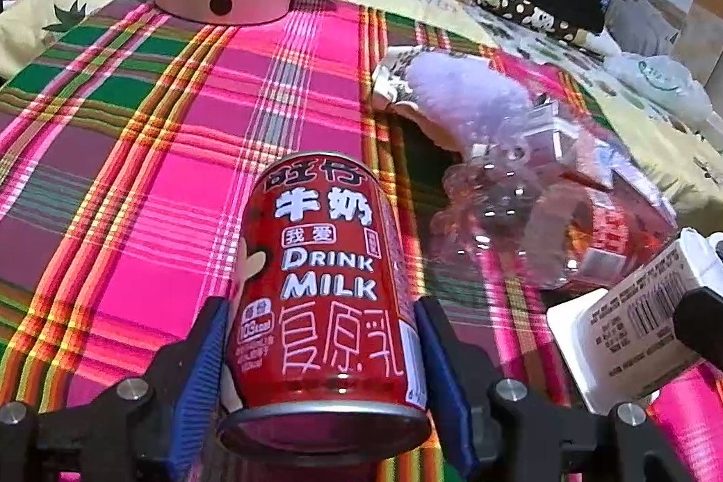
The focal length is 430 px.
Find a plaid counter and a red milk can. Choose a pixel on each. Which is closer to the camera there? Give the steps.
Plaid counter: at (49, 204), depth ≈ 17.5 cm
Red milk can: at (327, 301), depth ≈ 9.1 cm
Comparison: 9.1 < 17.5
Closer to the camera: red milk can
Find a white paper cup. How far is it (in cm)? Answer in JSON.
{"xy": [639, 322], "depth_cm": 11.0}
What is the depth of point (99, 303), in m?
0.149
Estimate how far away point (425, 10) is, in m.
0.809
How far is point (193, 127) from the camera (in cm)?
24.1
